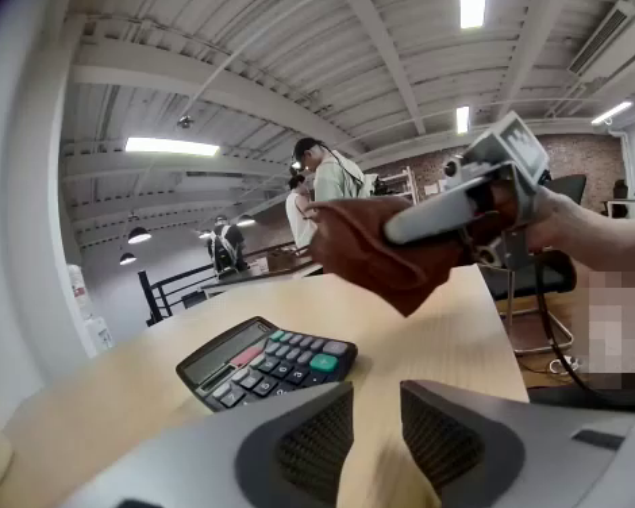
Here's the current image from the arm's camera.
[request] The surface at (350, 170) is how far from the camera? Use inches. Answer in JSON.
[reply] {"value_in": 49.4}
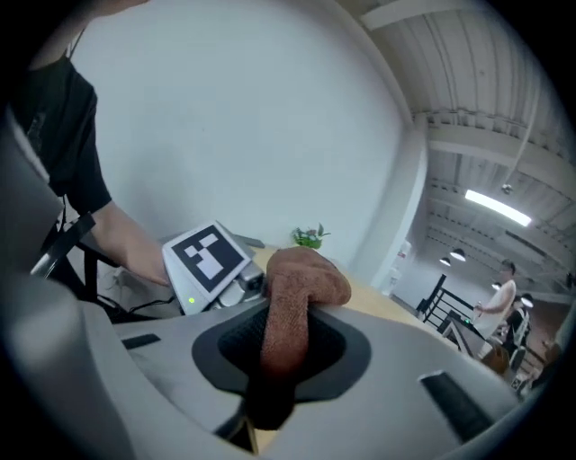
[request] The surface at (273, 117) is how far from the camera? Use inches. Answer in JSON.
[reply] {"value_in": 20.5}
